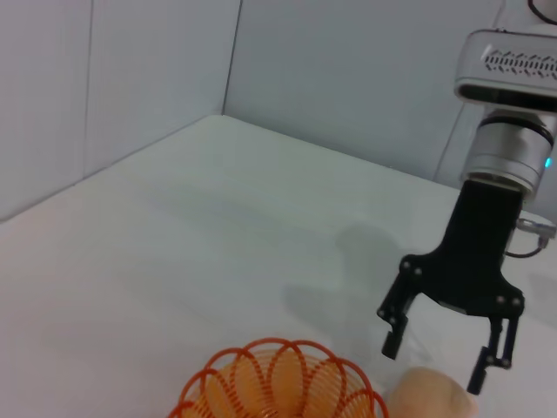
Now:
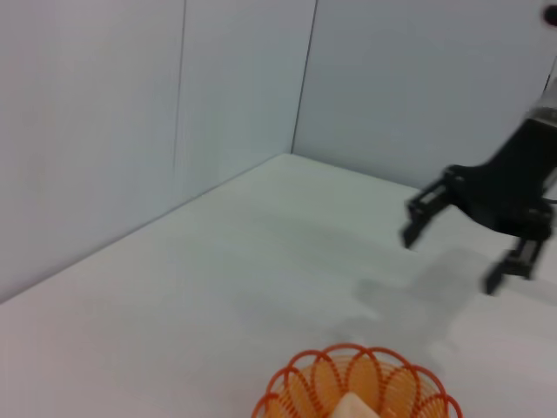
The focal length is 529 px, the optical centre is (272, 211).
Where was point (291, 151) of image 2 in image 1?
[223, 112]
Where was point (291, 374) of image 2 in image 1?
[208, 376]
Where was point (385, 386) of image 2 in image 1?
[310, 380]
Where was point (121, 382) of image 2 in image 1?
[15, 387]
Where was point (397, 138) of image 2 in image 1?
[332, 103]
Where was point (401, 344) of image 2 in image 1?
[328, 328]
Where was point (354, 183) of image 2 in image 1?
[287, 149]
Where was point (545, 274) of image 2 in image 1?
hidden
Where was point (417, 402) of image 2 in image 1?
[342, 398]
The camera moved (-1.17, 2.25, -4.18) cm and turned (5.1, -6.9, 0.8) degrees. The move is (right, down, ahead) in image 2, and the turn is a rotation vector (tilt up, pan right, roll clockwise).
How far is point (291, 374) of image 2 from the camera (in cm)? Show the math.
Match in image 1: (208, 376)
Lens distortion: small
Without the rotation = (208, 376) rotated by (-5.1, 6.9, -0.8) degrees = (274, 428)
Parallax in y = 428 - 374 = 54 px
Pixels from centre = 428 - 211 = 217 px
Depth = (focal length * move down - pixels from centre * move ahead) / parallax = (529 * 2.25 - 217 * (-4.18)) / 54 = (1190.25 - (-907.06)) / 54 = 2097.31 / 54 = 38.8 cm
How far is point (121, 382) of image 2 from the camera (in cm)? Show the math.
Match in image 1: (15, 387)
Lens distortion: small
Without the rotation = (15, 387) rotated by (-5.1, 6.9, -0.8) degrees = (85, 434)
Parallax in y = 434 - 382 = 52 px
Pixels from centre = 434 - 211 = 223 px
Depth = (focal length * move down - pixels from centre * move ahead) / parallax = (529 * 2.25 - 223 * (-4.18)) / 52 = (1190.25 - (-932.14)) / 52 = 2122.39 / 52 = 40.8 cm
